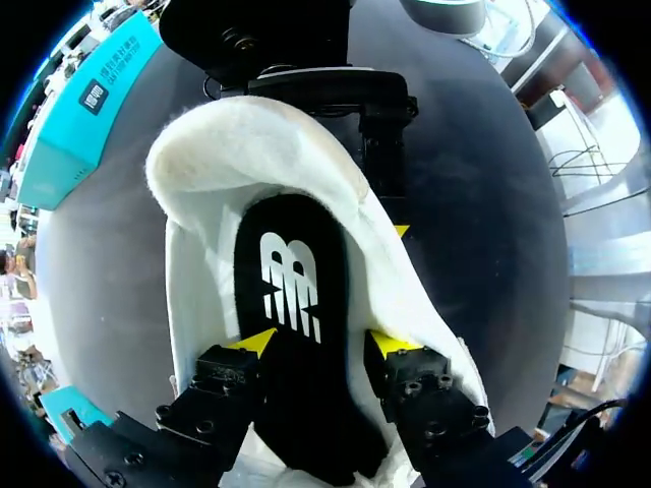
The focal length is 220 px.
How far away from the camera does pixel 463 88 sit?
16.3cm

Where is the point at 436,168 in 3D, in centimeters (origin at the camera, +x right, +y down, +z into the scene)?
(9.4, -6.7, 15.3)

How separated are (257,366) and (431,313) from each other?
7.5 cm

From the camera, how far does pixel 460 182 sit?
15.1 cm

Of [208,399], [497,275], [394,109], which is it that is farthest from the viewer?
[497,275]

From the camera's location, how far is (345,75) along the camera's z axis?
73mm

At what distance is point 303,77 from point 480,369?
0.822 ft

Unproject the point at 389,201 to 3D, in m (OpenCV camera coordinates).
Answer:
(0.030, -0.022, 0.096)

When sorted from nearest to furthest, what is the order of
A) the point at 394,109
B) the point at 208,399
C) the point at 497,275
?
the point at 208,399 → the point at 394,109 → the point at 497,275

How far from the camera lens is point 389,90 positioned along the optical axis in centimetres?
7.4

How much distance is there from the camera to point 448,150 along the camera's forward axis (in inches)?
6.08

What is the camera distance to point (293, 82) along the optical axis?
7.6 centimetres

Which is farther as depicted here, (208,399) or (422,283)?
(422,283)

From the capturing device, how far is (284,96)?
7.9 cm

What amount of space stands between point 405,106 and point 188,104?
0.751ft

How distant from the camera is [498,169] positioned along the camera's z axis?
0.153m

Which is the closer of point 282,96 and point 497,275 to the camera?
point 282,96

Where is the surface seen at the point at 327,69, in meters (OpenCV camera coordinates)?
(0.001, -0.082, 0.073)

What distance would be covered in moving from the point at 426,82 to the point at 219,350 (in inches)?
11.44

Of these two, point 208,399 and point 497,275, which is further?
point 497,275

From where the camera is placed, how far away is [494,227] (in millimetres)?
147

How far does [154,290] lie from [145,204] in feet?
0.273

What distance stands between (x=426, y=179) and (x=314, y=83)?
0.116m
